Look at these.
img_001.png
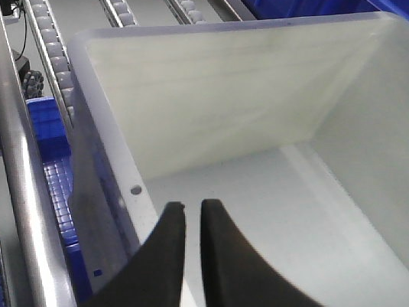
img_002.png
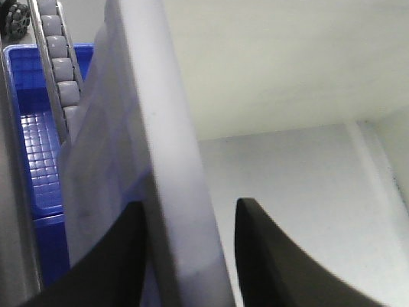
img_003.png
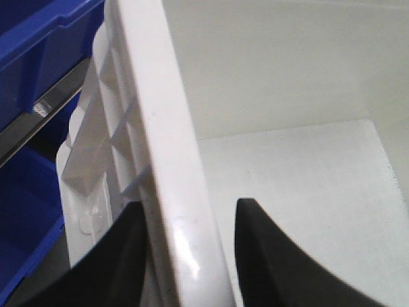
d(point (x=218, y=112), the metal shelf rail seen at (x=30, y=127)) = 30cm
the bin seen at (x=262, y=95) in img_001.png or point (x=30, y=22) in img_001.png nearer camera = the bin seen at (x=262, y=95) in img_001.png
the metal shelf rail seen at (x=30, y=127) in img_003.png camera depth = 50cm
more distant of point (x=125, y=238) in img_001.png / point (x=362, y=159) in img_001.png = point (x=362, y=159) in img_001.png
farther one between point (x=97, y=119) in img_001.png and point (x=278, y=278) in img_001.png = point (x=97, y=119) in img_001.png
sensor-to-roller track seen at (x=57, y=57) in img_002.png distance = 45cm
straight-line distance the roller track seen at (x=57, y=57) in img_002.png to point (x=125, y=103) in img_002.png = 38cm
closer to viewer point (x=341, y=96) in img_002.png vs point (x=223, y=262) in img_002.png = point (x=223, y=262) in img_002.png
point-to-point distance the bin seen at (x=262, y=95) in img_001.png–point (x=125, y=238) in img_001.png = 27cm
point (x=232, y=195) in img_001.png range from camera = 48cm
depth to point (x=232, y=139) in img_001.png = 48cm
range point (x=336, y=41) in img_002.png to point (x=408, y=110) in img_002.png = 20cm
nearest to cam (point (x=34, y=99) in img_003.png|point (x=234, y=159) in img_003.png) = point (x=234, y=159) in img_003.png
